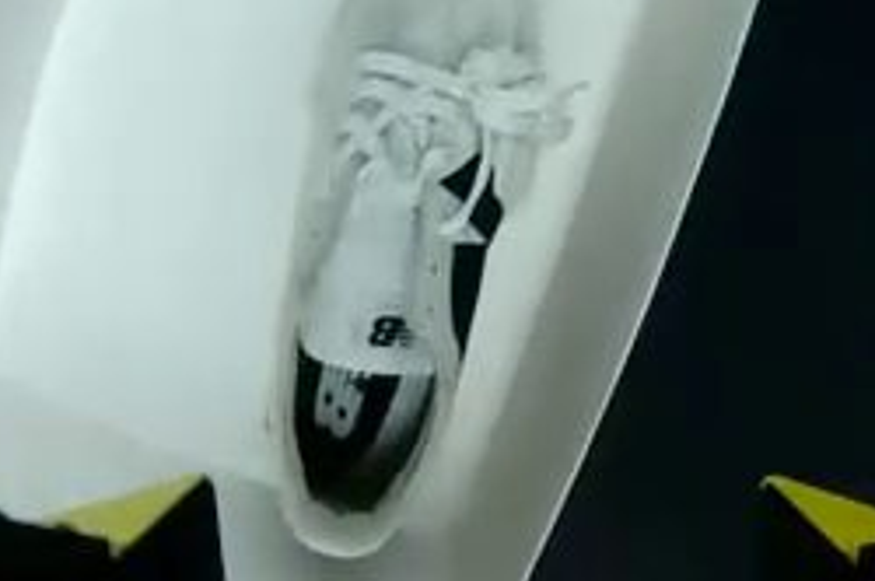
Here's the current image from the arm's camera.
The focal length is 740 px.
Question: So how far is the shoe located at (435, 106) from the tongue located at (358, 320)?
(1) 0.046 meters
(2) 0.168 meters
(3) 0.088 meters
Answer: 3

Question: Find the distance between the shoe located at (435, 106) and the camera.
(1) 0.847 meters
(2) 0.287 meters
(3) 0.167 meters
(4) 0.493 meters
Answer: 2

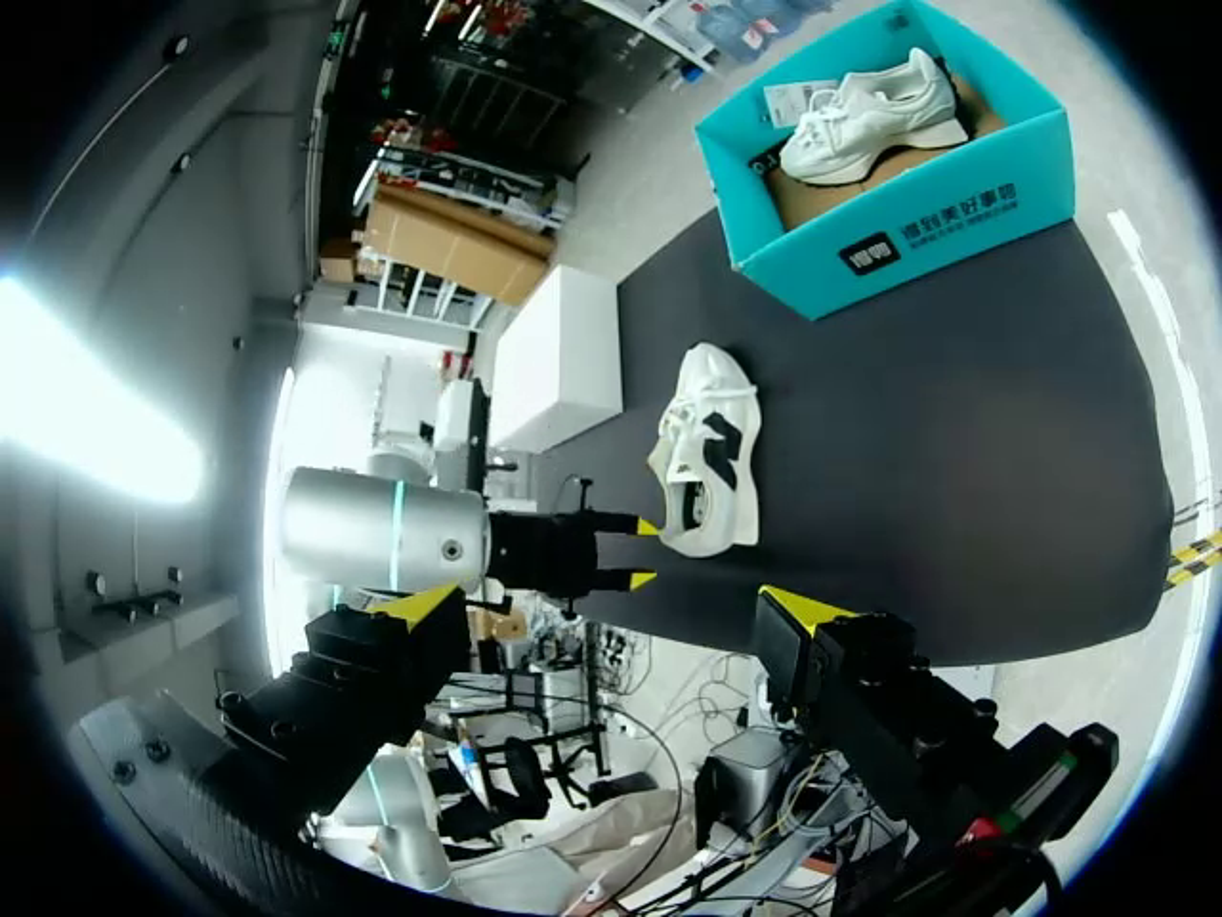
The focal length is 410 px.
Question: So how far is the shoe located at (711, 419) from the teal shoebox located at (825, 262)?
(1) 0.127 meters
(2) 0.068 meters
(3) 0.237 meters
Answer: 3

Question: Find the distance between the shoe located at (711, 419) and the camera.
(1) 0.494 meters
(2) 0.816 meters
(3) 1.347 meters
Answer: 1

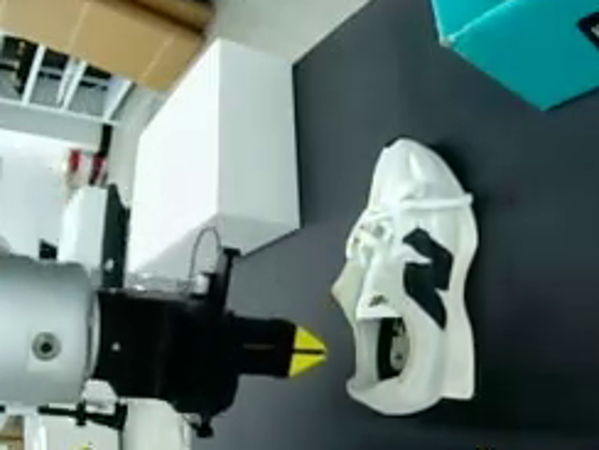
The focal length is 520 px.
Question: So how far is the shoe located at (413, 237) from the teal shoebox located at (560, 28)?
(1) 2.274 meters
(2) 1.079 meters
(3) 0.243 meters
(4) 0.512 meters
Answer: 3

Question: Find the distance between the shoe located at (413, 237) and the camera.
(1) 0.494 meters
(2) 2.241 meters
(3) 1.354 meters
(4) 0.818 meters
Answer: 1

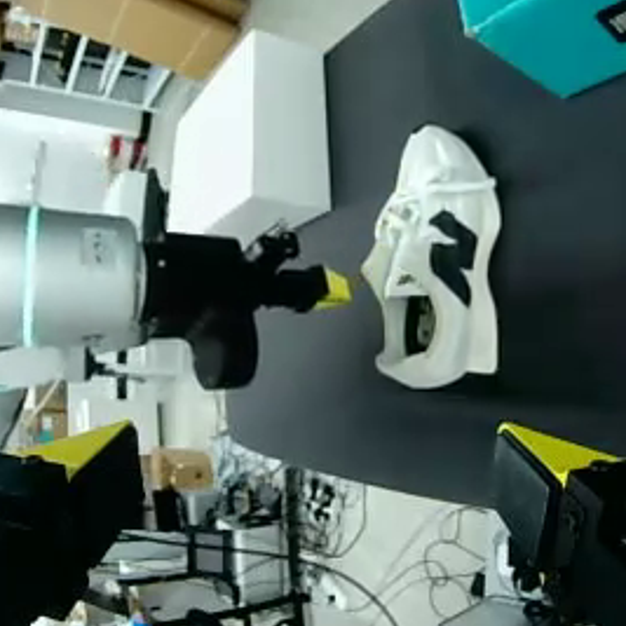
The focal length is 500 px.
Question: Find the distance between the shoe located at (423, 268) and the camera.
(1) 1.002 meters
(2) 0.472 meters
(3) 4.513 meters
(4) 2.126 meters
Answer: 2

